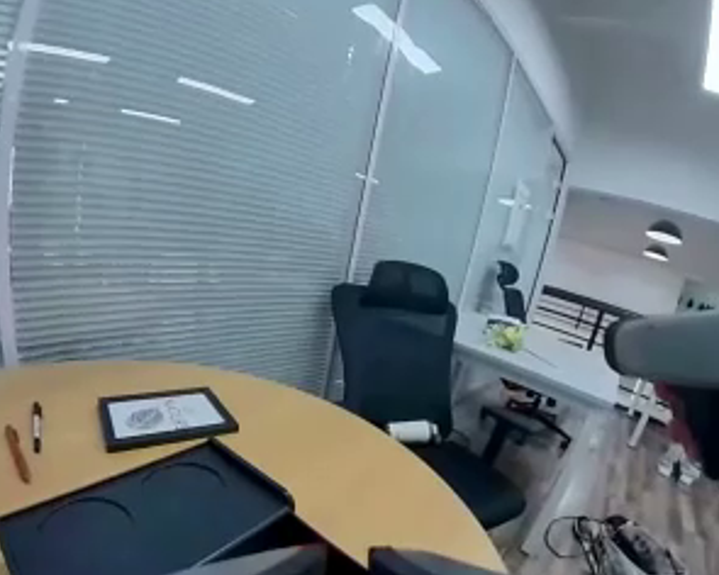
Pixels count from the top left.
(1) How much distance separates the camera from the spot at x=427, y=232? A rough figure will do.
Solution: 71 inches
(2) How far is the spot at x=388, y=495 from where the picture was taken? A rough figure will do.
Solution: 18 inches
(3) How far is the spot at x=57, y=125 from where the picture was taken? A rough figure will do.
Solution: 24 inches
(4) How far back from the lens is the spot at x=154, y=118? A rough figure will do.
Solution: 31 inches
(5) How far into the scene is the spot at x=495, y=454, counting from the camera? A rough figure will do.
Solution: 44 inches
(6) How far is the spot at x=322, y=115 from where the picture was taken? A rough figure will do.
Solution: 46 inches
